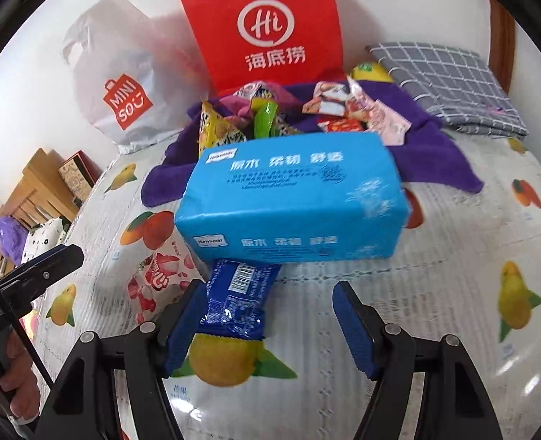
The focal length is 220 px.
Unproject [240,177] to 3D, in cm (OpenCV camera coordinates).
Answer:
(-2.0, -2.9, 14.7)

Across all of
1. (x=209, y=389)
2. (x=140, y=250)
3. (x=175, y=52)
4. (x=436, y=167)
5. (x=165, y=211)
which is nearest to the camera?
(x=209, y=389)

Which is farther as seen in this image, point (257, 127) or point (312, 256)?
point (257, 127)

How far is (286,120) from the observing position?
28.4 cm

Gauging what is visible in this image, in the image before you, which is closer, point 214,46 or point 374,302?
point 374,302

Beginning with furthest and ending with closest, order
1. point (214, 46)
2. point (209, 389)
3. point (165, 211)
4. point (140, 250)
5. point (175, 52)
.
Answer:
point (175, 52) > point (214, 46) > point (165, 211) > point (140, 250) > point (209, 389)

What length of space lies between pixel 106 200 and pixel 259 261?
0.304 metres

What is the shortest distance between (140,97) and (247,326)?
0.389 metres

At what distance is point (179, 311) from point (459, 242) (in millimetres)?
210

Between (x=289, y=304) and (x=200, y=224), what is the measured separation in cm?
8.2

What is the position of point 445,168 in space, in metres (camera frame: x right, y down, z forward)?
(0.174, -0.053, 0.167)

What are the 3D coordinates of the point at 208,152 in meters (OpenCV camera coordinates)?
(-0.054, -0.059, 0.183)

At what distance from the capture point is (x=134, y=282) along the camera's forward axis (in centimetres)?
16.5

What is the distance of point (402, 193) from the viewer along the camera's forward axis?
0.116m

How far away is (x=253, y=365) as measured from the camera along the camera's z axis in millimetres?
122

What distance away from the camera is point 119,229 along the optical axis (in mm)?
241

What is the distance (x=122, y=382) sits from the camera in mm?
118

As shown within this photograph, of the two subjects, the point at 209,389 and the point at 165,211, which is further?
the point at 165,211

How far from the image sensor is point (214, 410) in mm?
102

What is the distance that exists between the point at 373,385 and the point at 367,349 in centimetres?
6.9

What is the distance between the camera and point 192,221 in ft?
0.462

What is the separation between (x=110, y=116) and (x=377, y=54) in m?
0.520

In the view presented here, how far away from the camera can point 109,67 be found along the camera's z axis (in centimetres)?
22.8
